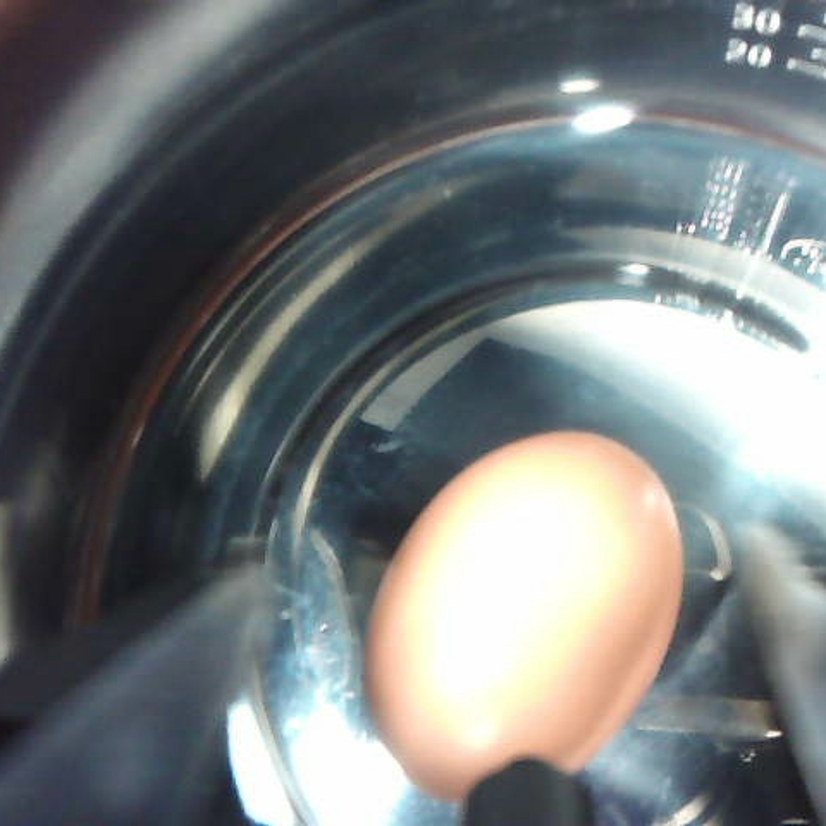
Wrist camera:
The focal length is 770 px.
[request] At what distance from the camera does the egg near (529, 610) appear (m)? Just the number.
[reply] 0.100
